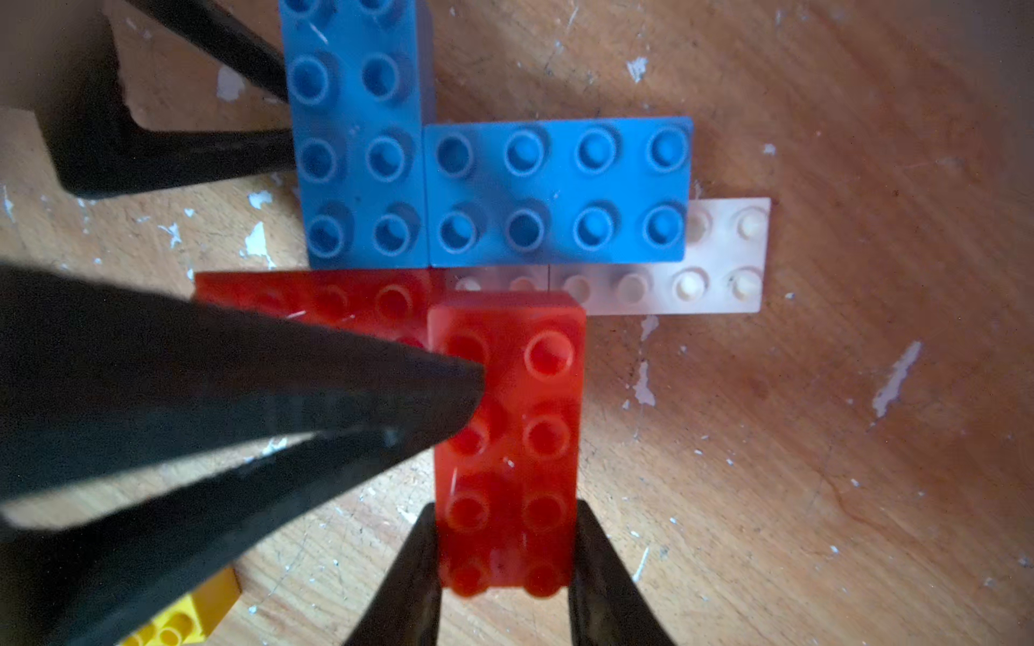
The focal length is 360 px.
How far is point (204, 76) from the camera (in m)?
0.127
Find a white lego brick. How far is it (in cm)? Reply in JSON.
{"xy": [712, 283], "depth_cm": 12.6}
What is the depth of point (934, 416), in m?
0.135
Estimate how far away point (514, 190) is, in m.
0.090
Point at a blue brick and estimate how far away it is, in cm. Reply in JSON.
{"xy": [543, 191], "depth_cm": 8.9}
